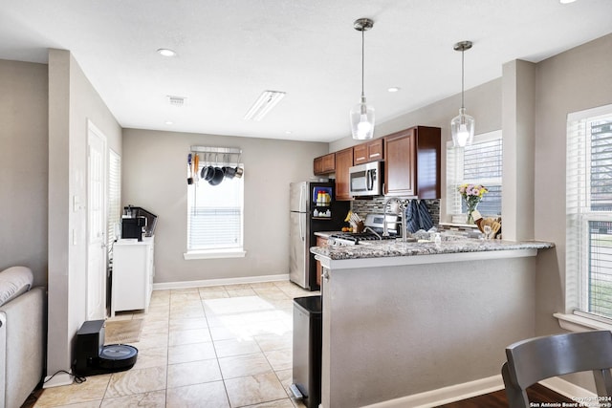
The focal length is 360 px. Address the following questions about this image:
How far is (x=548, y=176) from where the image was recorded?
267cm

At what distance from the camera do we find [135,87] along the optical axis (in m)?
3.45

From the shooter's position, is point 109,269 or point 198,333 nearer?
point 198,333

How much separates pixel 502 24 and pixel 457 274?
5.33ft

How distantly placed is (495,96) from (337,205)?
9.82 ft

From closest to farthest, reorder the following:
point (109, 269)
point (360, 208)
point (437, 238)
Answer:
1. point (437, 238)
2. point (109, 269)
3. point (360, 208)

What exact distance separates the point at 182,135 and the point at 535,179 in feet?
15.8

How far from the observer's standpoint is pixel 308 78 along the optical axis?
317 centimetres

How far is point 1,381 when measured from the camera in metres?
2.01

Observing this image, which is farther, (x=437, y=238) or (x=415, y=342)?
(x=437, y=238)

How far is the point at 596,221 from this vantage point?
2426mm

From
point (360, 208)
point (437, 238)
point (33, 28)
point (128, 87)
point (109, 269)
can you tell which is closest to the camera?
point (33, 28)

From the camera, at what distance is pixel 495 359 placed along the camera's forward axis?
2576 millimetres

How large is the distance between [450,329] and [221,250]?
4220 mm

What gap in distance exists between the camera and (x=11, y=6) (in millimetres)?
2025

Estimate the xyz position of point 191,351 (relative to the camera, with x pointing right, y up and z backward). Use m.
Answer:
(-1.04, -1.34, -3.24)

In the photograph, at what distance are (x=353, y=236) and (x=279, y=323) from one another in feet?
4.67

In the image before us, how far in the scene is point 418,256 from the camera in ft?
7.57

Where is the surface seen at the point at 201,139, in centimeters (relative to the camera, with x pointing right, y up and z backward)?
(-169, 105, -575)

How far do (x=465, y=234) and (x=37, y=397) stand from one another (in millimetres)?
3557

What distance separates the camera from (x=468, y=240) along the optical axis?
9.38 feet

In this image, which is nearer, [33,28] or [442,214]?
[33,28]

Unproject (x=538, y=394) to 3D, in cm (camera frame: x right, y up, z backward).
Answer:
(164, -134, -251)
